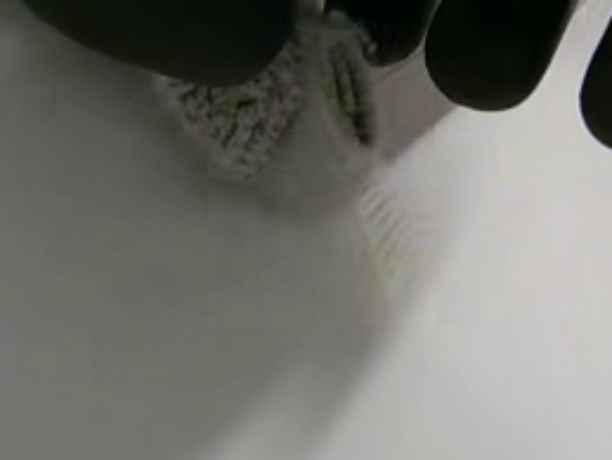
Question: i need the depth for the spot at x=228, y=362
Answer in cm.
Answer: Approximately 18.2 cm.

Question: i need the depth for the spot at x=298, y=421
Answer in cm.
Answer: Approximately 18.4 cm.

Question: i need the depth for the spot at x=3, y=154
Answer in cm.
Answer: Approximately 17.4 cm.

Question: i need the depth for the spot at x=166, y=284
Answer in cm.
Answer: Approximately 18.2 cm.

Question: i need the depth for the spot at x=10, y=338
Answer in cm.
Answer: Approximately 16.0 cm.

Question: i need the depth for the spot at x=336, y=307
Answer in cm.
Answer: Approximately 20.3 cm.

Question: Tell me the distance between the camera and the spot at x=29, y=402. Answer in cm.
Answer: Approximately 15.7 cm.

Question: need distance the spot at x=166, y=284 to the spot at x=228, y=362
Answer in cm.
Answer: Approximately 1.9 cm.

